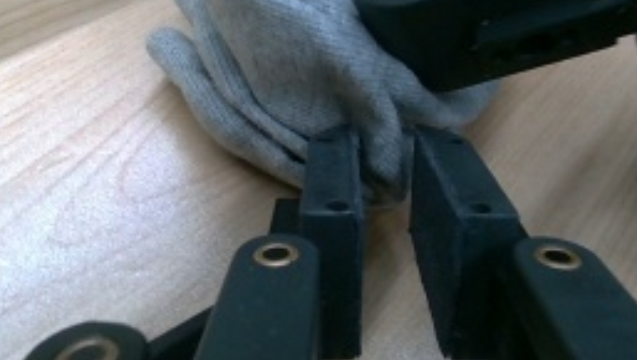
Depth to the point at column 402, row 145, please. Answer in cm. about 9.2 cm
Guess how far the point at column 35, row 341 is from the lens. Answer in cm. about 9.8 cm
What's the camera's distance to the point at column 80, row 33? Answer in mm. about 131 mm
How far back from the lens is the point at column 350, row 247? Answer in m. about 0.066 m
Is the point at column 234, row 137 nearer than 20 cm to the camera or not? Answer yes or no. yes
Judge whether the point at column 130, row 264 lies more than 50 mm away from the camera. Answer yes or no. yes
